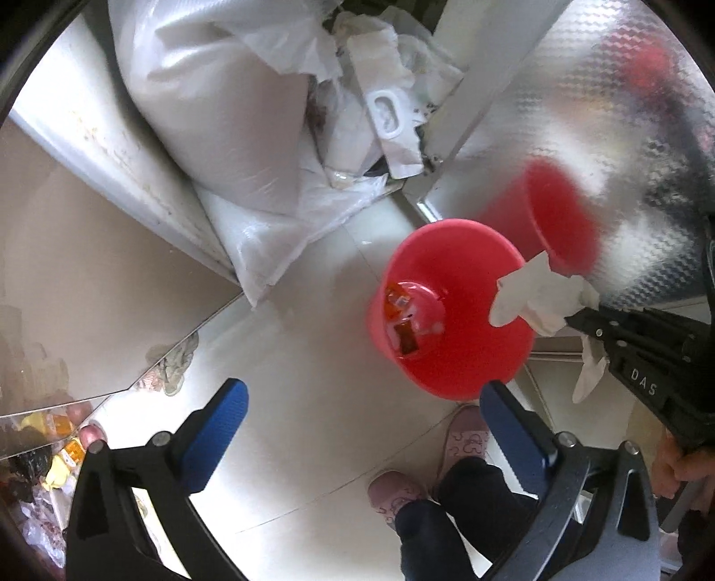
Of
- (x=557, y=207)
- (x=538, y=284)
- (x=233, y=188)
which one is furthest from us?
(x=233, y=188)

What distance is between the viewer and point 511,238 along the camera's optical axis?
0.357 meters

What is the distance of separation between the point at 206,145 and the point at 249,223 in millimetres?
166

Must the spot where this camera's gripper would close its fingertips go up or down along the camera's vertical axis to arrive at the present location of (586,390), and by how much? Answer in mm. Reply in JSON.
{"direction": "down", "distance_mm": 40}

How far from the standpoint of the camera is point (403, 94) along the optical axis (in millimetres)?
286

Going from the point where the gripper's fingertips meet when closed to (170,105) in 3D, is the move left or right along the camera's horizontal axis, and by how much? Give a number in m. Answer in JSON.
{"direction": "left", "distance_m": 0.149}

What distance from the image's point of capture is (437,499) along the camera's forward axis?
44.8cm

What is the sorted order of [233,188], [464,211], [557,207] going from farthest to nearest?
1. [464,211]
2. [233,188]
3. [557,207]

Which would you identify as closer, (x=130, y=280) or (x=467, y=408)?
(x=130, y=280)

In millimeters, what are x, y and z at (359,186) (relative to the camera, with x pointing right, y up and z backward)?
(-4, 183, -417)

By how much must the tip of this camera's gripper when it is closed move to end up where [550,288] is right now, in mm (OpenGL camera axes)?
(138, 43, -36)

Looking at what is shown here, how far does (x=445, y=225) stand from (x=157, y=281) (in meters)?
0.337

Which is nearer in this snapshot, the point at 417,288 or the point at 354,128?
the point at 354,128

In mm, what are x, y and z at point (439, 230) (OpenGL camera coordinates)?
(99, 87, -329)

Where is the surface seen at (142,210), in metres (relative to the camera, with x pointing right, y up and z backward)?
(-0.160, 0.065, -0.145)

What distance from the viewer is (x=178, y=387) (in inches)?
18.07

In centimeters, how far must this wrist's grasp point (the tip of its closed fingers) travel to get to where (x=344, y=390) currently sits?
39.9

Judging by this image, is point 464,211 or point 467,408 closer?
point 464,211

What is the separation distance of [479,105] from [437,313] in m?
0.373

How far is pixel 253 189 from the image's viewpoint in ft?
1.013

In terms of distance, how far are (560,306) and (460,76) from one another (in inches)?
11.06

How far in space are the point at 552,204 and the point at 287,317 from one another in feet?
1.548

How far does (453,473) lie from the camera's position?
44.1cm

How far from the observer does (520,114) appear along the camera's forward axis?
0.212 meters

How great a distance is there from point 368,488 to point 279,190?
58.0 cm

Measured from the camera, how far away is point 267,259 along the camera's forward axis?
0.381 meters

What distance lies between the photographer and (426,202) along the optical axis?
49.5 centimetres
